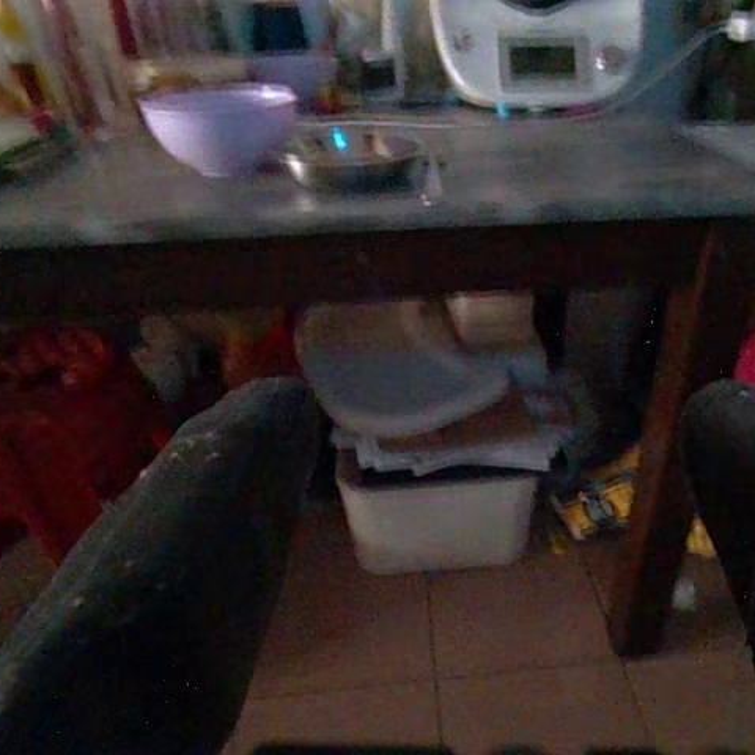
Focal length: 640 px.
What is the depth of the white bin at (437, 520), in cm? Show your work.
Physical size ~ 28.5 cm
Endpoints: (347, 510), (528, 531)
Size in pixels = sqrt((528 - 347)**2 + (531 - 510)**2) = 182 px
Distance = focal length * physical size / size in pixels = 640 * 28.5 / 182 = 100.2 cm
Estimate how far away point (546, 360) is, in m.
1.043
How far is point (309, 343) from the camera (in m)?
1.026
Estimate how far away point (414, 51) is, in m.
0.915
